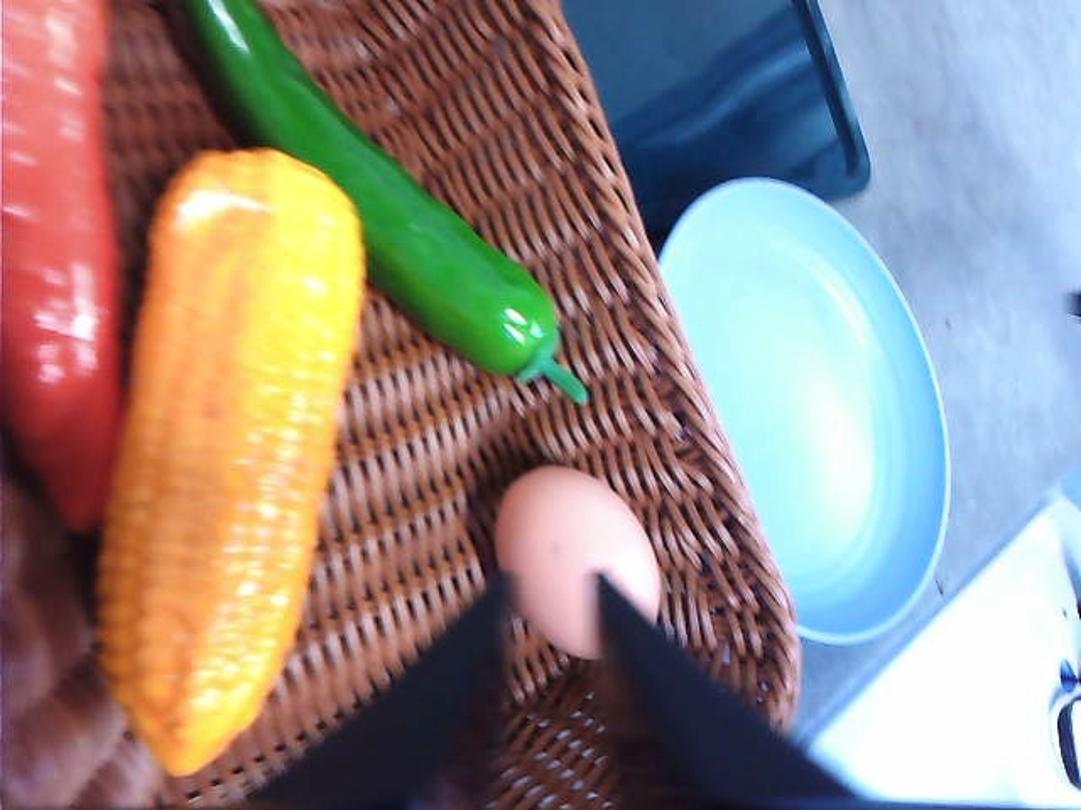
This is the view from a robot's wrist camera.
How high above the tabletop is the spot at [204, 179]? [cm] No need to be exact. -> 4
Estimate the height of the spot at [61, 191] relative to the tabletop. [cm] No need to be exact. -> 3
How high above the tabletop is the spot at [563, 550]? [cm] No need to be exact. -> 4
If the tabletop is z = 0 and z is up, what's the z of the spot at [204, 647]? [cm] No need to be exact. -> 3
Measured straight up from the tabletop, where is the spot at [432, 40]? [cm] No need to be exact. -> 2
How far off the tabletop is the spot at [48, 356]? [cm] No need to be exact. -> 2
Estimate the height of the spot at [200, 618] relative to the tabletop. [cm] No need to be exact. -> 4
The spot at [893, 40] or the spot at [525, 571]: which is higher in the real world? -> spot at [525, 571]
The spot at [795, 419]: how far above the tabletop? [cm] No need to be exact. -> 0
